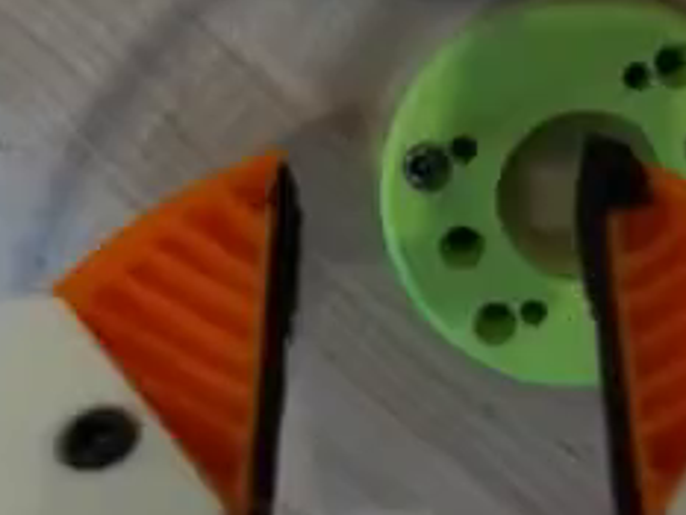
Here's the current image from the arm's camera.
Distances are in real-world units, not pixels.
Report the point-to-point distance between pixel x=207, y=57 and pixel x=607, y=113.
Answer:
Approximately 0.09 meters
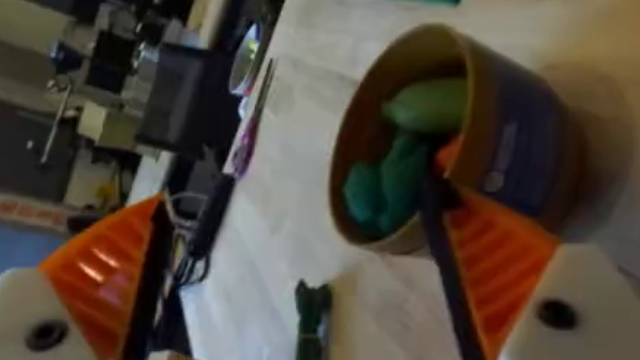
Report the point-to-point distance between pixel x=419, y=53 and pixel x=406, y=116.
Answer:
Approximately 0.04 meters
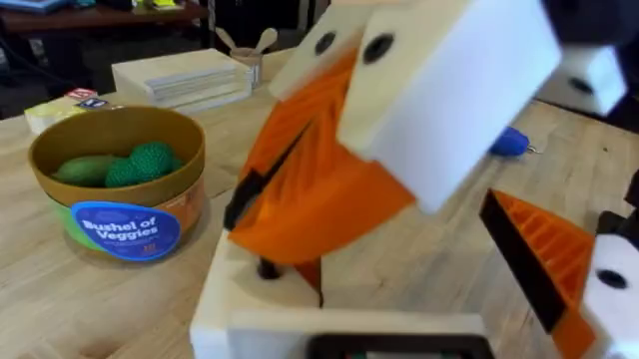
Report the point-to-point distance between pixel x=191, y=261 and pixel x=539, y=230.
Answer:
Approximately 0.31 meters
